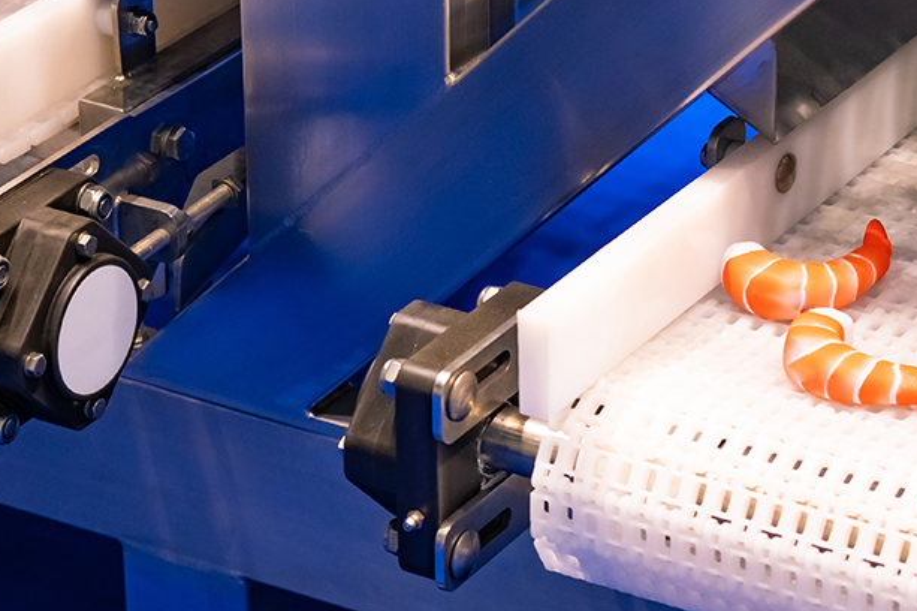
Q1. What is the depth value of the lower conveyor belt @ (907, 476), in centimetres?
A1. About 130 centimetres from the camera.

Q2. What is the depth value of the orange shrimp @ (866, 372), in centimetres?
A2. About 134 centimetres from the camera.

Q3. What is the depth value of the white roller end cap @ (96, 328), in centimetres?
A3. About 143 centimetres from the camera.

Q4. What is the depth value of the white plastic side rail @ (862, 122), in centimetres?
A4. About 154 centimetres from the camera.

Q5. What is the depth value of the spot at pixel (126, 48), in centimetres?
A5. About 156 centimetres from the camera.

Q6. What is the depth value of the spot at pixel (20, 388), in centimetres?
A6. About 141 centimetres from the camera.

